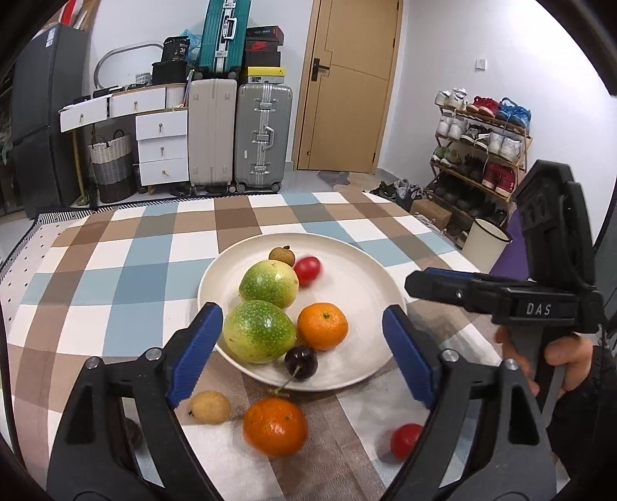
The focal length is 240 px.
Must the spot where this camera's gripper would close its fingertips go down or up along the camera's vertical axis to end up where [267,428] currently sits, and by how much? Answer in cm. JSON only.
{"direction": "down", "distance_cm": 9.1}

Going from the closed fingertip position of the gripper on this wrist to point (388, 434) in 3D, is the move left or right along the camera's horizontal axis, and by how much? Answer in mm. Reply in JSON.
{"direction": "right", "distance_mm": 75}

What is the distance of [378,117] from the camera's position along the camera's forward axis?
2.392 m

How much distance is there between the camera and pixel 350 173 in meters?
2.679

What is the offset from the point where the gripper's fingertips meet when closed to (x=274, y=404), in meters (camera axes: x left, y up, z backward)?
(0.020, -0.083, -0.011)

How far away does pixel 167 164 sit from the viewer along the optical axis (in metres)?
1.524

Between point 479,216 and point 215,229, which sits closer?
point 215,229

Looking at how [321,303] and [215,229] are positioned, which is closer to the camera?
[321,303]

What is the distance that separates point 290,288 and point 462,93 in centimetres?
196.7

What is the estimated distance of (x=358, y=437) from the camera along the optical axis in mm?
143

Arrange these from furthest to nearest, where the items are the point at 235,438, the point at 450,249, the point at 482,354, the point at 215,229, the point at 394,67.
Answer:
the point at 394,67
the point at 450,249
the point at 215,229
the point at 482,354
the point at 235,438

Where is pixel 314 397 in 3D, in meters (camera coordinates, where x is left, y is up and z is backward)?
(-0.012, -0.140, -0.179)

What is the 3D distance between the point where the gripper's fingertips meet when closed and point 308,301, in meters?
0.139

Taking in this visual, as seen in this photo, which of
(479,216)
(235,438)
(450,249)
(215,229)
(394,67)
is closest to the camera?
(235,438)

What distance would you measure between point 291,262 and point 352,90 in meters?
2.518

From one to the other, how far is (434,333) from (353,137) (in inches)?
102.24

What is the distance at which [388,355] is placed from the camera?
0.191m

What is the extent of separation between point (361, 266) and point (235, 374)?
215 millimetres

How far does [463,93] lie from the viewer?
1.218 metres

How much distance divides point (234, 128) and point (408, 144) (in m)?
1.830

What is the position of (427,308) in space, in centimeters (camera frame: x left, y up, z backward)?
(-17.4, -9.3, -28.5)

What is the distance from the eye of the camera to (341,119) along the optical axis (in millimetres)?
2298

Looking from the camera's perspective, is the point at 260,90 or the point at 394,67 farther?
the point at 394,67

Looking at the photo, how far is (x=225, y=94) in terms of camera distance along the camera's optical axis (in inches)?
53.93

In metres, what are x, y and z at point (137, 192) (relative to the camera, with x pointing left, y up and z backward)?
(1.415, 0.424, -1.653)

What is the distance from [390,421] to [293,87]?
2.462 metres

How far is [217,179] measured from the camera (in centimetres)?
173.0
